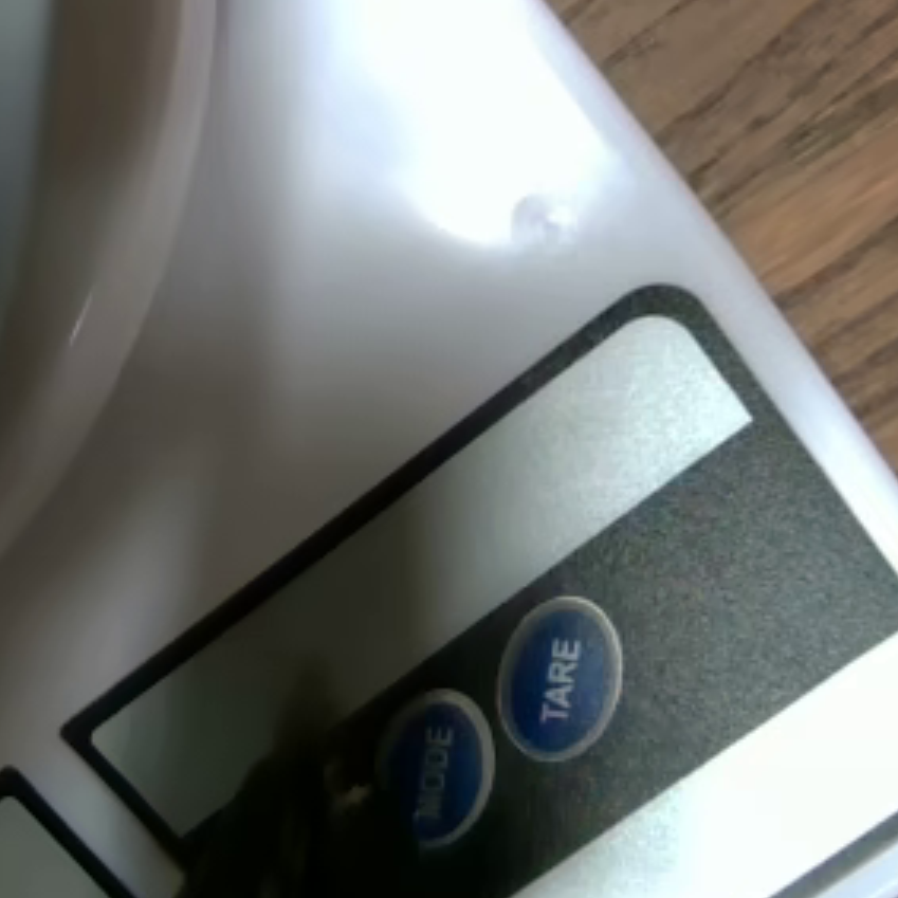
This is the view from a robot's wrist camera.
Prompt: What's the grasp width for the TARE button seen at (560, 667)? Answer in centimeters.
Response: 1.1

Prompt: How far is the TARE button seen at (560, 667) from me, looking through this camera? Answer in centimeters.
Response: 9.2

